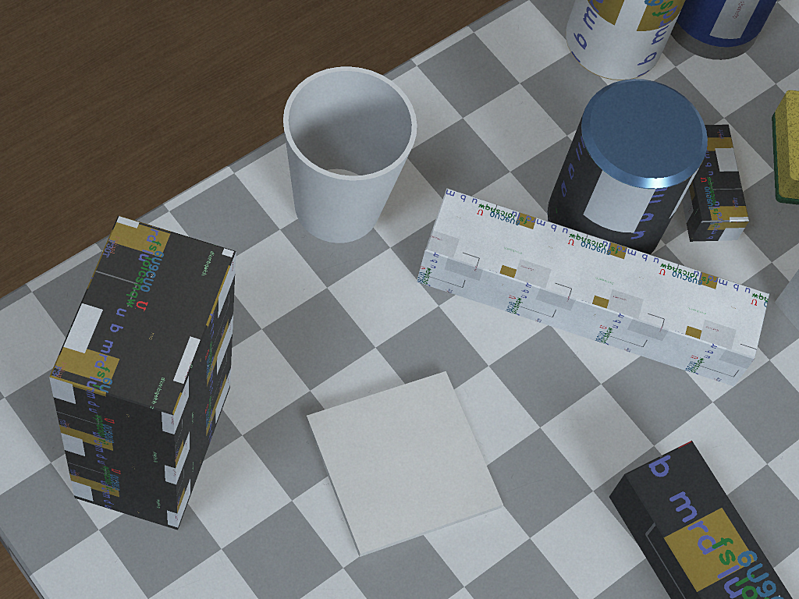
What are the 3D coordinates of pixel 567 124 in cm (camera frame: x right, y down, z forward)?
(11.0, -11.4, 104.9)

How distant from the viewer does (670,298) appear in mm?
952

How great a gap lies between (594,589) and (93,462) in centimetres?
29.1

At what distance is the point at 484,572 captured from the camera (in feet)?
2.981

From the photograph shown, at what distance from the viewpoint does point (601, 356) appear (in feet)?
3.206

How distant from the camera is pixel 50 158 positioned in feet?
6.387

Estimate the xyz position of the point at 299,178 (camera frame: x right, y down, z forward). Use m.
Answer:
(-0.058, -0.070, 0.932)

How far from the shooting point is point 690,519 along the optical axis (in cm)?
89.3

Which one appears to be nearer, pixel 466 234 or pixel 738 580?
pixel 738 580

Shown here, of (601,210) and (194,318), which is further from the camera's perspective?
(601,210)

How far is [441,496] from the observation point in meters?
0.919

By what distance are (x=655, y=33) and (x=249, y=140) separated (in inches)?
40.50

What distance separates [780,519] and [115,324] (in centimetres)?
41.8

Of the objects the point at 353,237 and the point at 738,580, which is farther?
the point at 353,237

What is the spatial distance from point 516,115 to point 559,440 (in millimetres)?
226

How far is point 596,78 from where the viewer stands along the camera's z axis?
42.05 inches

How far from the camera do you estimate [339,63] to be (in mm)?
2055

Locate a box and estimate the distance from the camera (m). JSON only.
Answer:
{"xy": [594, 288], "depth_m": 0.949}
